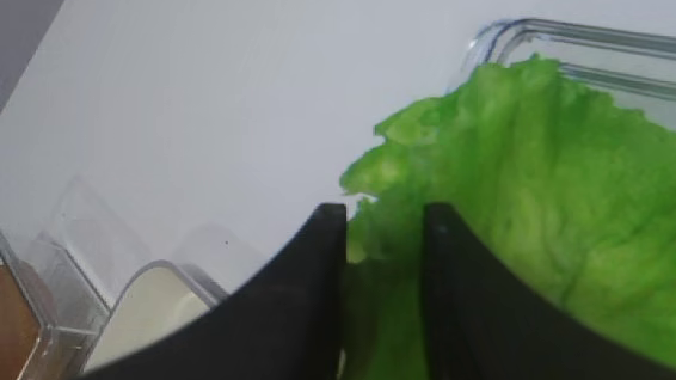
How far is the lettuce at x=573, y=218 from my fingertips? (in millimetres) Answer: 55 mm.
